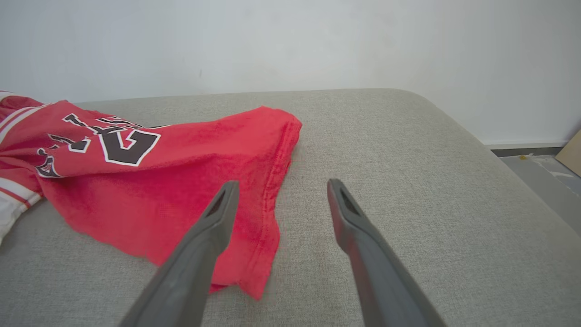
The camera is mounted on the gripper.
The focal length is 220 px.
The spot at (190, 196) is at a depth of 225 millimetres.
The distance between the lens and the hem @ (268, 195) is 229 millimetres.
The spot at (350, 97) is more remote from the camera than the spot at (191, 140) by 180 millimetres.
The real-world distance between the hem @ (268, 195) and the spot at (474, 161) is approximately 276 millimetres.
